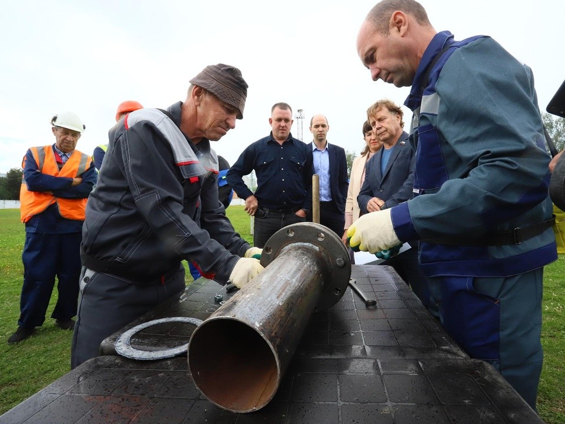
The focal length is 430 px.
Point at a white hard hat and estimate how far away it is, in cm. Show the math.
Pixel: (68, 121)
Edge pixels: (51, 118), (86, 127)
Apparent size = √((86 - 51)² + (127 - 118)²) = 36 px
Real size ≈ 28.1 cm
Depth = focal length × real size / apparent size = 430 × 28.1 / 36 = 335.6 cm
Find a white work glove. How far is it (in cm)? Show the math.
Pixel: (373, 232)
Edge pixels: (347, 239), (392, 228)
Apparent size = √((392 - 347)² + (239 - 228)²) = 46 px
Real size ≈ 15.2 cm
Depth = focal length × real size / apparent size = 430 × 15.2 / 46 = 142.1 cm
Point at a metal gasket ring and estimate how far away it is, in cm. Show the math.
Pixel: (151, 354)
Edge pixels: (116, 350), (201, 323)
Apparent size = √((201 - 116)² + (350 - 323)²) = 89 px
Real size ≈ 26.1 cm
Depth = focal length × real size / apparent size = 430 × 26.1 / 89 = 126.1 cm
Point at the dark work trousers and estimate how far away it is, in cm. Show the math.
Pixel: (497, 323)
Edge pixels: (458, 277), (539, 379)
Apparent size = √((539 - 458)² + (379 - 277)²) = 130 px
Real size ≈ 39.8 cm
Depth = focal length × real size / apparent size = 430 × 39.8 / 130 = 131.6 cm
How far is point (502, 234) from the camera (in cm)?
130.6
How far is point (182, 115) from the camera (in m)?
1.85
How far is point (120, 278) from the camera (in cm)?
165.5
